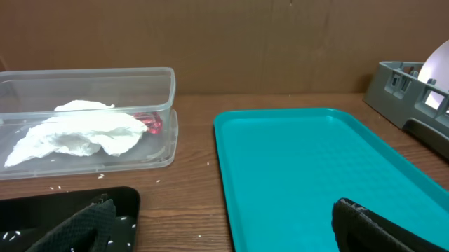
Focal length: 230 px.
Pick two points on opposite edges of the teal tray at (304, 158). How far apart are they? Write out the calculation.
Real size ≈ 30.5 cm
Edge pixels: (222, 182), (427, 177)
Apparent size = √((427 - 222)² + (182 - 177)²) = 205 px
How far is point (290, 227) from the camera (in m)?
0.274
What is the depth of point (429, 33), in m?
0.595
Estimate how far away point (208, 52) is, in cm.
56.5
